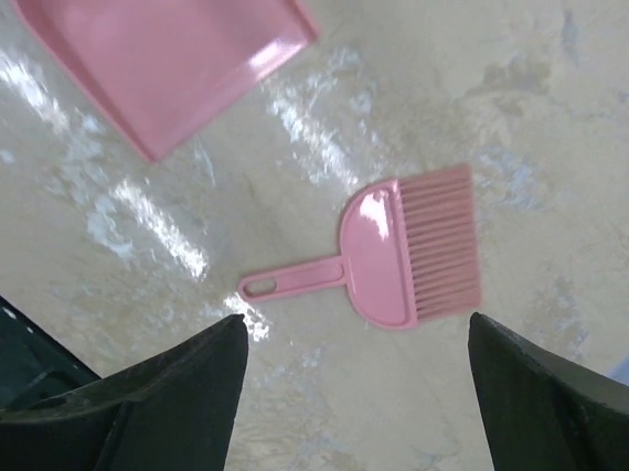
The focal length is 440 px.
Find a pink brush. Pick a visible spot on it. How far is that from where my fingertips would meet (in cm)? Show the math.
Where the fingertips would meet: at (357, 323), depth ≈ 14.9 cm
Pink brush: at (405, 264), depth ≈ 35.1 cm
Ahead = object depth − fingertip depth = 35.1 − 14.9 = 20.2 cm
Right of the fingertips ≈ 3.7 cm
Down from the fingertips ≈ -2.4 cm
Total distance = √(ahead² + right² + down²) = √(20.2² + 3.7² + (-2.4)²) = 20.7 cm
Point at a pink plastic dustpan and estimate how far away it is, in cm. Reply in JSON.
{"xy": [160, 65], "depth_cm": 27.9}
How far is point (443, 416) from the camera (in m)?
0.397
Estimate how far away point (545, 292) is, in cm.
39.0
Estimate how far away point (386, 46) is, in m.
0.309
